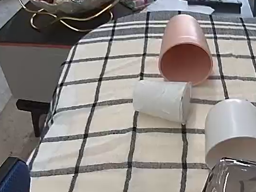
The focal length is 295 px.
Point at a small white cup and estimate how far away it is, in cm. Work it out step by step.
Position in the image: (162, 101)
Edges: (160, 118), (163, 81)
Size in the image = sqrt((163 - 160)^2 + (118 - 81)^2) = 37 px
Physical size ≈ 4.5 cm
Distance from the camera = focal length * physical size / size in the image = 295 * 4.5 / 37 = 35.9 cm
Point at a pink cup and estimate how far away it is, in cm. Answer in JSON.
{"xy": [185, 51], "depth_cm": 41.1}
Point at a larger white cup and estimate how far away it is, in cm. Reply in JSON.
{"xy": [235, 132], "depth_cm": 27.3}
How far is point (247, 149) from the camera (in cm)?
27.8
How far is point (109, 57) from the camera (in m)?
0.47
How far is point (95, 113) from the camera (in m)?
0.38
